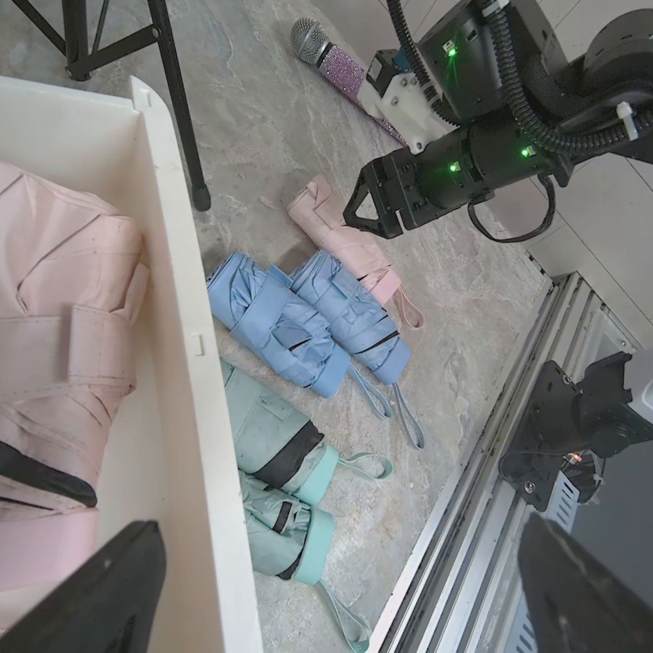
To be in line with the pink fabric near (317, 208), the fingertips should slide 31 mm left.
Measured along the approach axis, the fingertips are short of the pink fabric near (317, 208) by 401 mm.
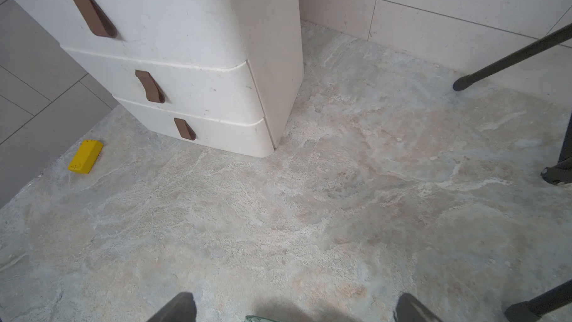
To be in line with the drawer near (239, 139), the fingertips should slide 83 mm left.
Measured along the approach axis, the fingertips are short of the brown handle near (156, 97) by 222 mm.
